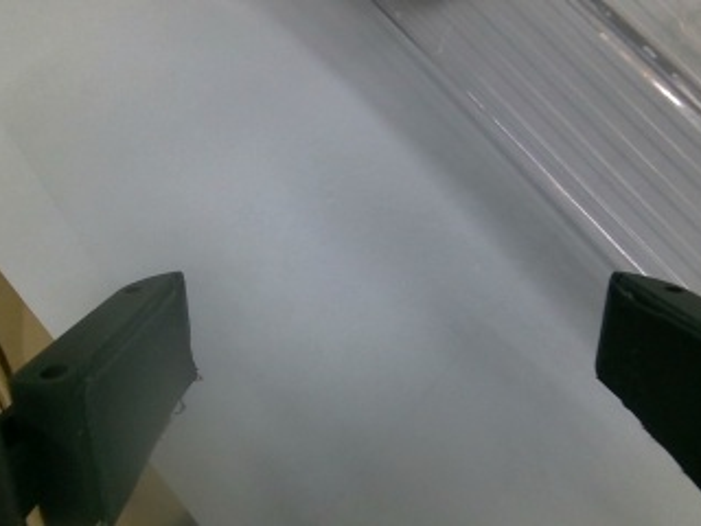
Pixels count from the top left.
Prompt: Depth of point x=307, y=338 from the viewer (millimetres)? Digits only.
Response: 163

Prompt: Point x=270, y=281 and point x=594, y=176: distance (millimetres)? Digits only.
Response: 115

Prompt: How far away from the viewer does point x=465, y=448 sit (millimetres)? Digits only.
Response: 154

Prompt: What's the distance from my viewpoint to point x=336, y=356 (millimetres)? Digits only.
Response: 162

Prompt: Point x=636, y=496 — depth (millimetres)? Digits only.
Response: 148

